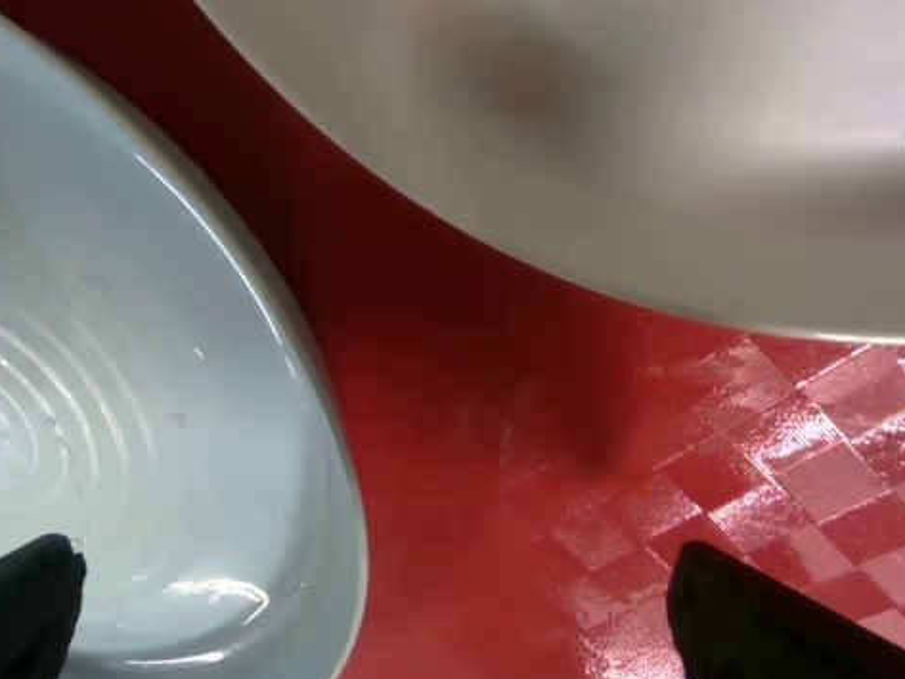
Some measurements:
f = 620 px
the plate located at (43, 375) depth estimate (centimeters): 12.8
wrist-cam fingertip alignment to the plate located at (43, 375) (centimeters): left 6.8, up 1.2
